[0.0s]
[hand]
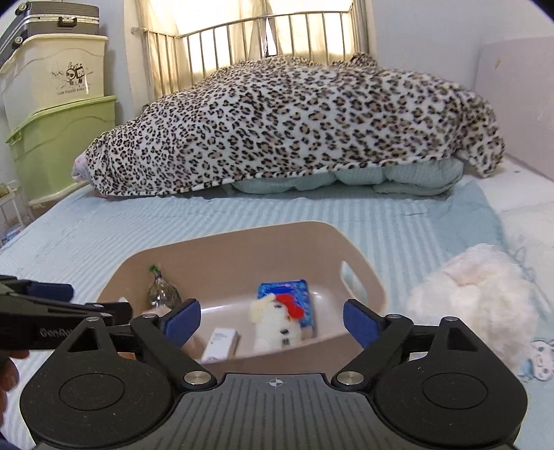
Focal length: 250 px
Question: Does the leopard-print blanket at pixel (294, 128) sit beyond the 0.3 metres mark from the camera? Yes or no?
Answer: yes

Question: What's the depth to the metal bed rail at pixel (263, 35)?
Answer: approx. 1.460 metres

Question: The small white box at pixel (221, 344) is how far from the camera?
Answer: approx. 0.309 metres

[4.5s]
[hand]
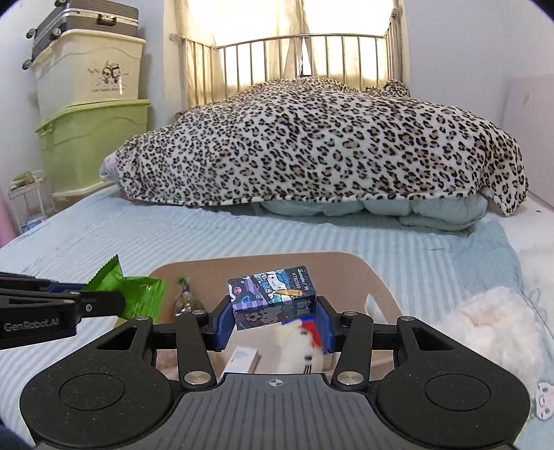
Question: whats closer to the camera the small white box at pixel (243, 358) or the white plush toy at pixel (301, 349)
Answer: the white plush toy

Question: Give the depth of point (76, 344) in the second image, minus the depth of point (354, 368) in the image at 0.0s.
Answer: 0.251 metres

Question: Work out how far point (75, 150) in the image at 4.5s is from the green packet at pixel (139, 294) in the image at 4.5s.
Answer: approx. 1.253 metres

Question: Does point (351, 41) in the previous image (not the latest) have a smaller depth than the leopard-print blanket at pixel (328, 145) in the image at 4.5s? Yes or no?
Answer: no

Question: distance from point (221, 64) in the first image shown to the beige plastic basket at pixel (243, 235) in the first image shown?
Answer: approx. 1.916 metres

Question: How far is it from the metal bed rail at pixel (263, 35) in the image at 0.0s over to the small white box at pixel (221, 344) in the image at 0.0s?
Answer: approx. 2.028 metres

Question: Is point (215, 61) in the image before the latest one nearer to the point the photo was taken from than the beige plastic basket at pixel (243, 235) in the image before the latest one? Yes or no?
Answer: no

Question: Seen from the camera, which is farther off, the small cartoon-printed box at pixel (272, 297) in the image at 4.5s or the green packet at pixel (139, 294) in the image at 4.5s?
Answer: the green packet

